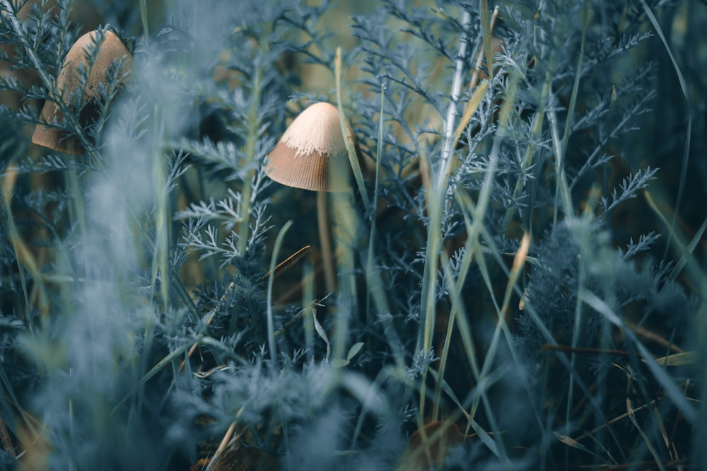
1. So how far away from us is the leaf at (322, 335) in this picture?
Around 14.9 cm.
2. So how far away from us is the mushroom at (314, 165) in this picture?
Around 16.2 cm.
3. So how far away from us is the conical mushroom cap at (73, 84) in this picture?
Around 15.8 cm.
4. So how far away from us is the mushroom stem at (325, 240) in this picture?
Around 19.6 cm.
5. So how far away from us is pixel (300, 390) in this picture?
Around 12.6 cm.
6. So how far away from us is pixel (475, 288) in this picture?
Around 18.2 cm.
